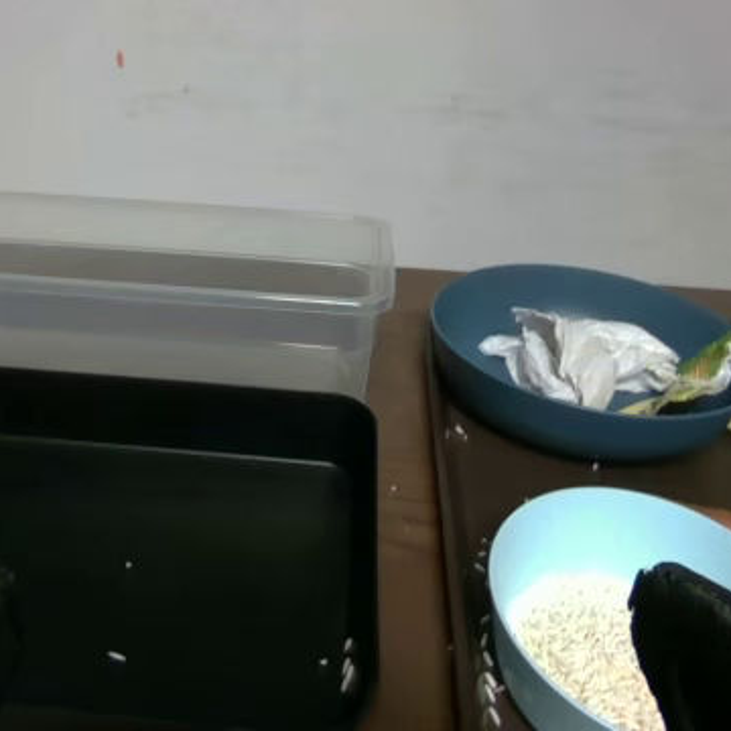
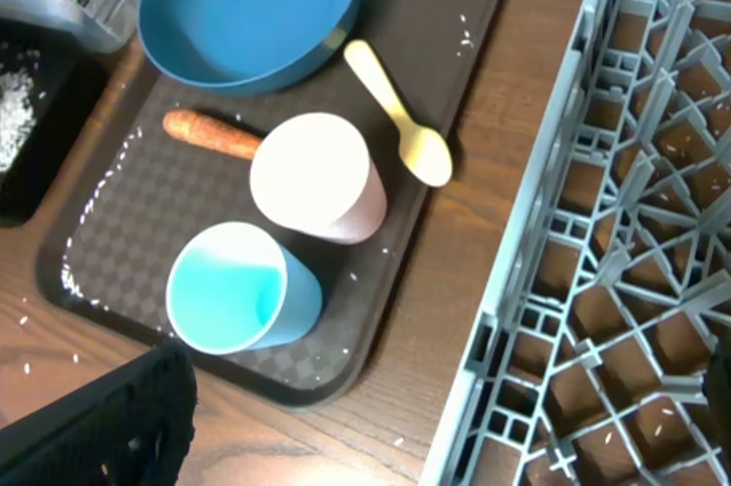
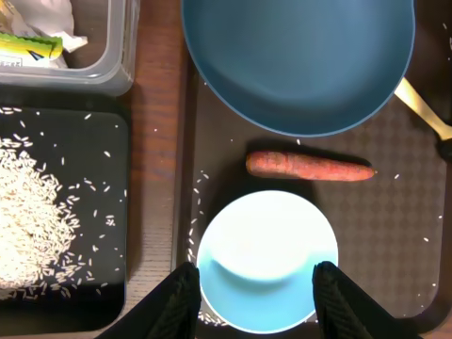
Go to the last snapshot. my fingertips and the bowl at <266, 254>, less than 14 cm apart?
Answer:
no
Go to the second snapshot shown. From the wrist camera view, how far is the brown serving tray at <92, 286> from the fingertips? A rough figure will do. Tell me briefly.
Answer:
Looks like 43 cm.
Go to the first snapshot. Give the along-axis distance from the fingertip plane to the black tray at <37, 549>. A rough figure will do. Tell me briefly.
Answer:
Something like 16 cm.
